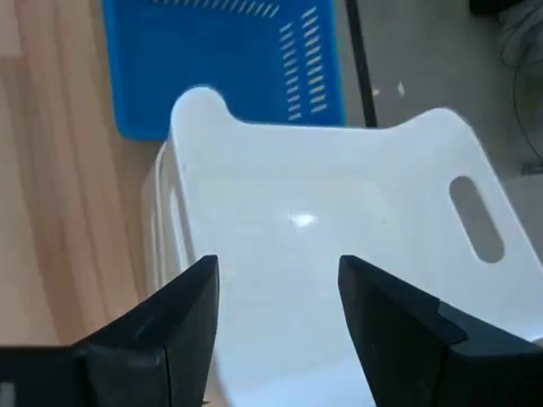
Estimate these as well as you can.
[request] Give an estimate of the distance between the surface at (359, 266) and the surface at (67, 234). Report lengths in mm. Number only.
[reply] 340
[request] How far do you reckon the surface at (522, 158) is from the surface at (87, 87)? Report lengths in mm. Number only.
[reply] 2498
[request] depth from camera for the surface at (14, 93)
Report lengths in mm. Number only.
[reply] 334
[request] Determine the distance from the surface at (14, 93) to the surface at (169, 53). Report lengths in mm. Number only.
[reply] 161
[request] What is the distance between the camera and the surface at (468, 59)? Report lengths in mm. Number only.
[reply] 2014
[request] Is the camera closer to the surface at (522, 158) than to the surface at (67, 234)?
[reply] no
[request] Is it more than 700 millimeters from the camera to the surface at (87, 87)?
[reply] no
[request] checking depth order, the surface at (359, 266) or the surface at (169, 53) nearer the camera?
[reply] surface at (359, 266)
